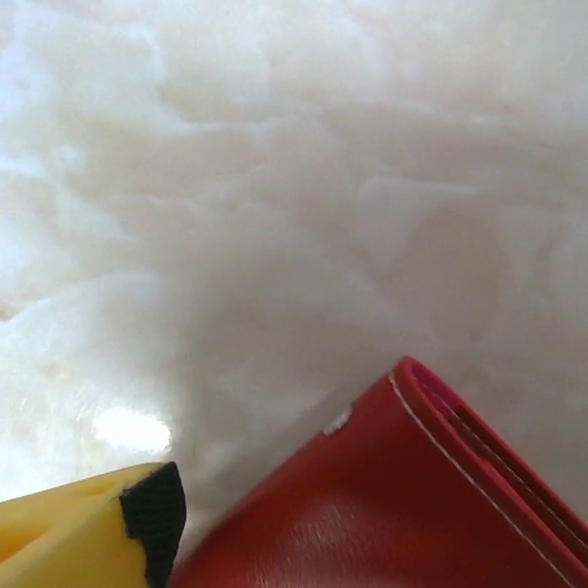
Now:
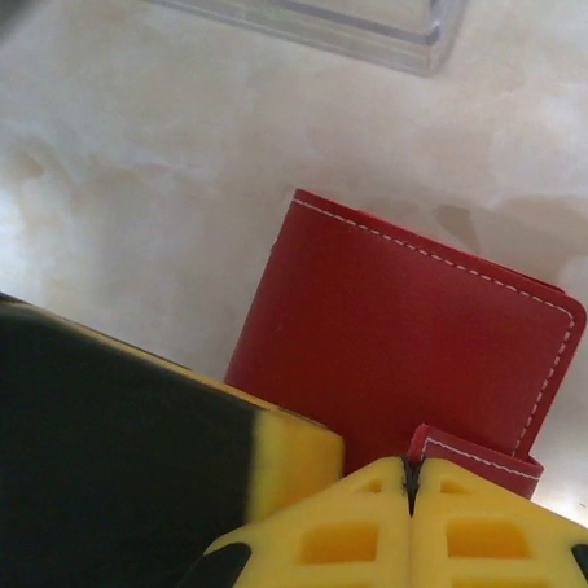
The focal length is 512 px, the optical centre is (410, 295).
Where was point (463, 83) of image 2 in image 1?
out of view
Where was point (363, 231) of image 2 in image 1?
out of view
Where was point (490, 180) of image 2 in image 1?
out of view
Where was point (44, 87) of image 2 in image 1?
out of view
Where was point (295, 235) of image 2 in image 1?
out of view
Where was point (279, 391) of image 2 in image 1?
out of view
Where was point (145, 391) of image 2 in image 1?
moved
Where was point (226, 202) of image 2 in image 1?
out of view
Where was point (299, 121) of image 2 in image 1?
out of view
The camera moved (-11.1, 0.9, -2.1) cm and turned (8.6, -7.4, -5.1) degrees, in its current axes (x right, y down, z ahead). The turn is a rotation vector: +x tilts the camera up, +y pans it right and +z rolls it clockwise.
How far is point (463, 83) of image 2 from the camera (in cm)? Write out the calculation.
Same point in image 1: out of view, so can't triangulate
Estimated depth ~ 13.3 cm
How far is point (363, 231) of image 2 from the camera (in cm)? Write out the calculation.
Same point in image 1: out of view, so can't triangulate
Estimated depth ~ 11.8 cm
